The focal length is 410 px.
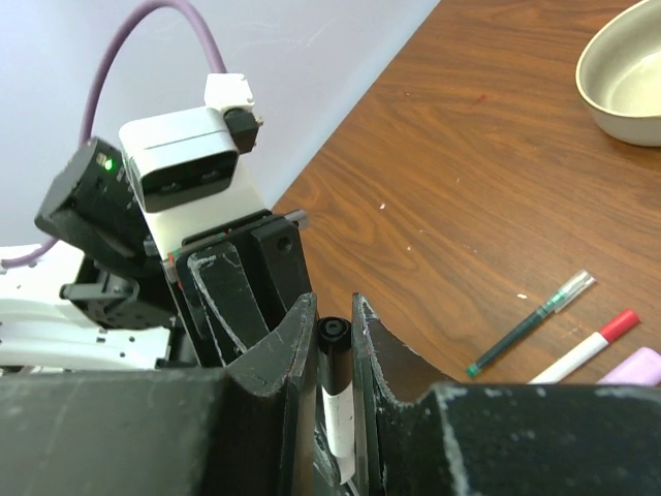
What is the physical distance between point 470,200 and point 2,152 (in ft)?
2.04

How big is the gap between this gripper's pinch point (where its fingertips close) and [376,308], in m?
0.35

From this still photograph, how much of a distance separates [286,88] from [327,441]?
2.042ft

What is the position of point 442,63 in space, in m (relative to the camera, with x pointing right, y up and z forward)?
(0.158, 0.291, 0.616)

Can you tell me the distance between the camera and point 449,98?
0.57 meters

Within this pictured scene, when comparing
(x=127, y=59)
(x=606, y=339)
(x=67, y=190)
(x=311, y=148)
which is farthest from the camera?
(x=311, y=148)

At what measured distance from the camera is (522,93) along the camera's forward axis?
49.5cm

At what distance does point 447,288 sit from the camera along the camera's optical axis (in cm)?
44.4

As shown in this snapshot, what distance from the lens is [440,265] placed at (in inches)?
18.26

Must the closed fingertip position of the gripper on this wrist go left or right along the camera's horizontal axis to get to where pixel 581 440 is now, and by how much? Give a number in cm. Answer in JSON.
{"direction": "right", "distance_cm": 2.0}

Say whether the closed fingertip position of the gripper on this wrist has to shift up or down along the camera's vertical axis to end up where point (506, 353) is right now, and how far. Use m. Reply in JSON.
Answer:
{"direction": "down", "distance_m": 0.075}

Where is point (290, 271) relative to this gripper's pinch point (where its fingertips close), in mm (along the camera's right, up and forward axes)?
(-23, 9, 56)

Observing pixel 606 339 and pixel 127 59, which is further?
pixel 127 59

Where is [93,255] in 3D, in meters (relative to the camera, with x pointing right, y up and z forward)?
(-0.155, -0.001, 0.254)

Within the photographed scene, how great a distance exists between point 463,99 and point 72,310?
1.691 feet

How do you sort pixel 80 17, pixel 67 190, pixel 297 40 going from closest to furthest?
pixel 67 190 < pixel 80 17 < pixel 297 40

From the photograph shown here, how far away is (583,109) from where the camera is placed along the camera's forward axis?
43.5 cm

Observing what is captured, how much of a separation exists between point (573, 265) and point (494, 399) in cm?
39.7

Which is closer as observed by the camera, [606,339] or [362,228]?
[606,339]

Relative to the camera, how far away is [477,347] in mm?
396

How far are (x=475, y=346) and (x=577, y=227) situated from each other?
0.15m

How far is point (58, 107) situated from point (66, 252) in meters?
0.35

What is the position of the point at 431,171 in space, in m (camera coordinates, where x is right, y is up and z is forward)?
(0.122, 0.110, 0.536)

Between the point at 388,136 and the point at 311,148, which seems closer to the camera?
the point at 388,136

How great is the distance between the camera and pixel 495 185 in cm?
46.3

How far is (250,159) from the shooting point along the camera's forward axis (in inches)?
28.05

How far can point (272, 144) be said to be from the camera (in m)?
0.72
